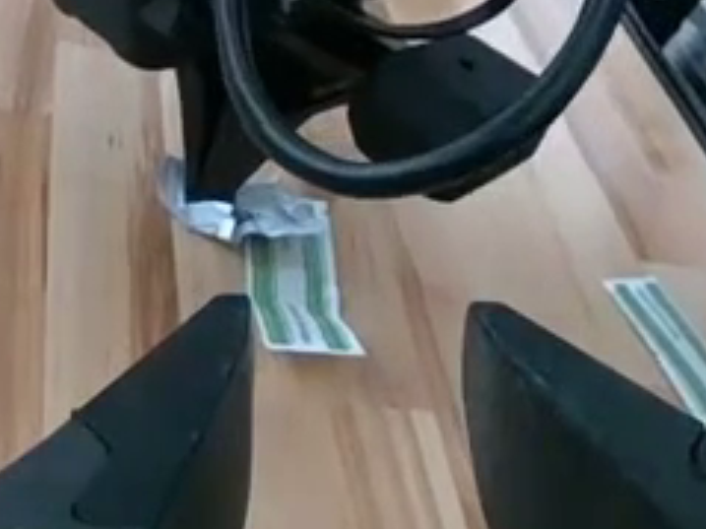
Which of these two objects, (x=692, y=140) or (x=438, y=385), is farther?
(x=692, y=140)

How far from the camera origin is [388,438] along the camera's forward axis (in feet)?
1.052

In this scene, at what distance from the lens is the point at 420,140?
0.852 ft

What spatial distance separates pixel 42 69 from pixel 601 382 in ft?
1.080

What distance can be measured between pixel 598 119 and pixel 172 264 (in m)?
0.281

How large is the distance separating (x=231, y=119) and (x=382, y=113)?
66mm

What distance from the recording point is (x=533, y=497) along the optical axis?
0.288ft

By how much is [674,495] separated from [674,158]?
48.7cm

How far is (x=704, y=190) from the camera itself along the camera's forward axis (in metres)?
0.516

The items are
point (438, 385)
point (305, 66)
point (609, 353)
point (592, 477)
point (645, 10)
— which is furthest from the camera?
point (645, 10)

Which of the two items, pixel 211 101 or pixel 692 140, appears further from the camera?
pixel 692 140

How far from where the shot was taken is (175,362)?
0.087m

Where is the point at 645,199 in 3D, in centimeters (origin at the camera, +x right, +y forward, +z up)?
(14.4, 48.4, 3.3)

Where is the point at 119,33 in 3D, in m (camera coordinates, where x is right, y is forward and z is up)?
(-0.060, 0.238, 0.059)

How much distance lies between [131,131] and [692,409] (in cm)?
24.8

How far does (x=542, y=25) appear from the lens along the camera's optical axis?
0.570 m

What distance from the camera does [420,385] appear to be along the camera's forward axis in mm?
342

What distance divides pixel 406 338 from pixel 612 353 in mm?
95

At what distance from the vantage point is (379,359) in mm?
342

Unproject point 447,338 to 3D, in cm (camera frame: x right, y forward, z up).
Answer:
(3.5, 36.3, -2.7)

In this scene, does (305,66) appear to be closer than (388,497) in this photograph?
Yes

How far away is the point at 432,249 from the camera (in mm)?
394

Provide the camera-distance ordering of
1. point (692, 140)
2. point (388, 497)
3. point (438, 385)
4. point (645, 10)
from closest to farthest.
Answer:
point (388, 497) < point (438, 385) < point (692, 140) < point (645, 10)
